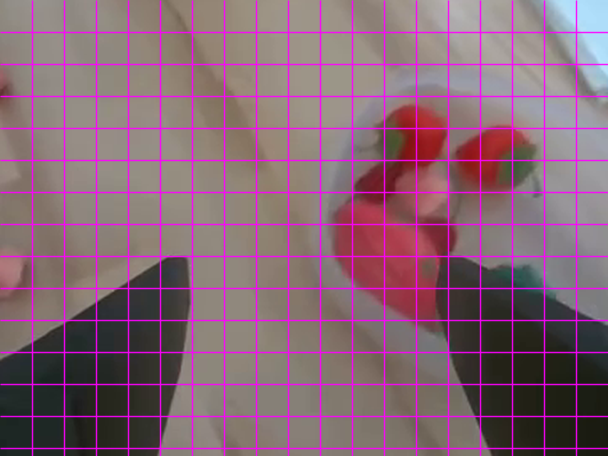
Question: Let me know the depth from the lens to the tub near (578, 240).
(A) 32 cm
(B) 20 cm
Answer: A

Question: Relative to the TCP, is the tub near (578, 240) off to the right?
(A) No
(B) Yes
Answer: B

